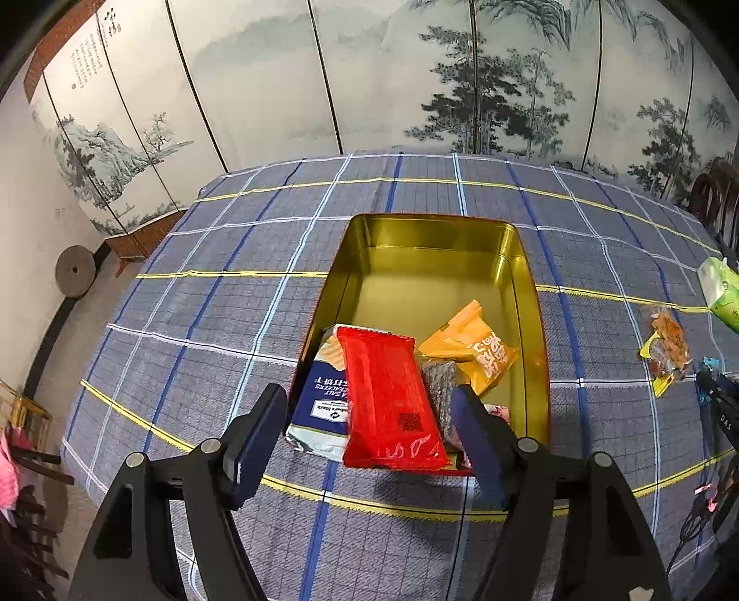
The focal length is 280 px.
Can you tell me whether point (240, 113) or point (553, 102) is closer to the camera?
Answer:
Point (553, 102)
How far from the camera would you say point (551, 247) is? No need to be exact. Write numbers in words.
Answer:
Thirty centimetres
Depth reading at point (441, 526)? No need to be exact. Write numbers in words.
Answer:
Sixteen centimetres
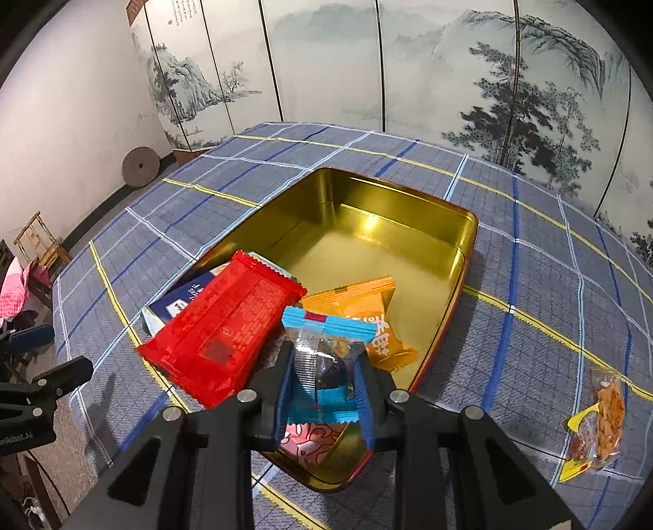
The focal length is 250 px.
Can you tell me whether point (134, 180) or point (514, 411) is closer to the camera?
Answer:
Point (514, 411)
How far from the camera would you say point (131, 137) is? No need to be exact. Write numbers in words.
Answer:
One hundred seventy-eight centimetres
Depth reading at point (154, 152)? No need to be exact. Write numbers in words.
Answer:
Two hundred four centimetres
